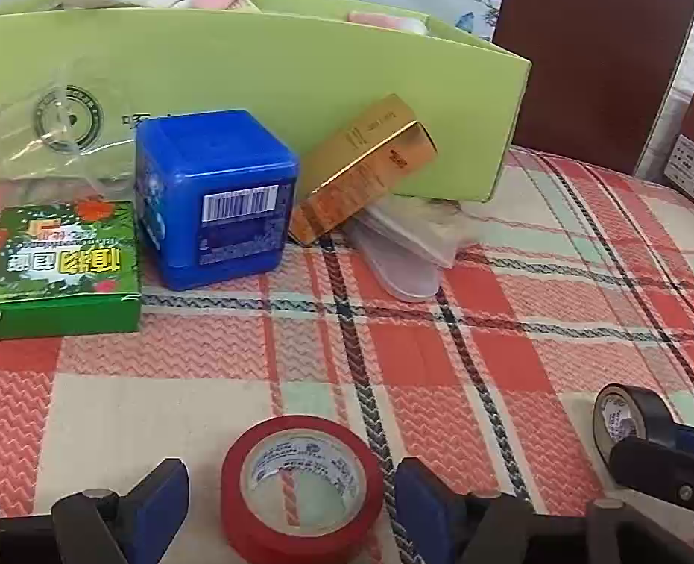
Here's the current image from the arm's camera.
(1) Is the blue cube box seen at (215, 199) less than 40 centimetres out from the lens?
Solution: Yes
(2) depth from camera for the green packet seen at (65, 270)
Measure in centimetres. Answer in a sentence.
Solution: The green packet seen at (65, 270) appears at a camera distance of 18.9 centimetres.
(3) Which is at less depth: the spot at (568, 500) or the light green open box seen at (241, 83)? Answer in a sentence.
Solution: Comparing the spot at (568, 500) with the light green open box seen at (241, 83), the nearer to the camera is the spot at (568, 500).
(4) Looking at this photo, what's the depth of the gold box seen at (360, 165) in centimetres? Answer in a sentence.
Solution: From the look of it, the gold box seen at (360, 165) is 24.9 centimetres from the camera.
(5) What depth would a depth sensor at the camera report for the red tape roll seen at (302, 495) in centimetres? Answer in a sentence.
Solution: From where the picture was taken, the red tape roll seen at (302, 495) is about 15.6 centimetres away.
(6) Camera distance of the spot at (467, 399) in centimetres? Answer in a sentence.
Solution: Seen from the camera, the spot at (467, 399) lies at a depth of 21.3 centimetres.
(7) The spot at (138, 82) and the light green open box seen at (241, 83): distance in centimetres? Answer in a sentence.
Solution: The Euclidean distance from the spot at (138, 82) to the light green open box seen at (241, 83) measures 4.8 centimetres.
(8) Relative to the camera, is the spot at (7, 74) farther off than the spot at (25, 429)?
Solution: Yes
